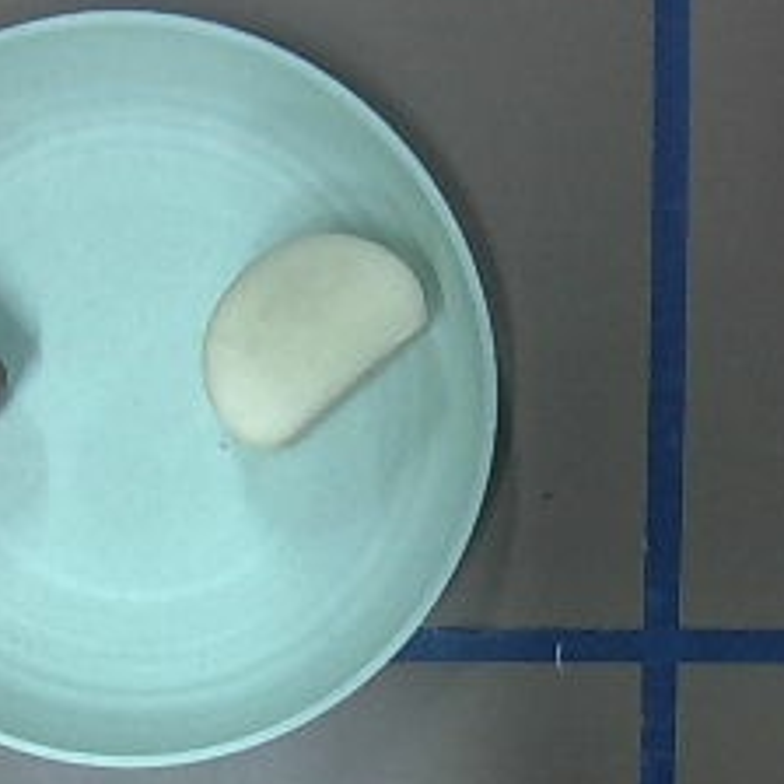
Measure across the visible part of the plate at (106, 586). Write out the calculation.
Actual span ≈ 19.8 cm
Edge pixels: (124, 12), (124, 764)
Span in pixels = 764 − 12 = 752 px
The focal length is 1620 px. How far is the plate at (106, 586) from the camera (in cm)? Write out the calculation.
Depth = focal length × actual span ÷ span in pixels = 1620 × 19.8 ÷ 752 = 42.7 cm
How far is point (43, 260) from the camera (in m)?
0.448
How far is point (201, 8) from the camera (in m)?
0.444
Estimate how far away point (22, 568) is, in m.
0.457
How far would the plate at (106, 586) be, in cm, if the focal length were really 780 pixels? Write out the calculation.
Depth = focal length × actual span ÷ span in pixels = 780 × 19.8 ÷ 752 = 20.5 cm
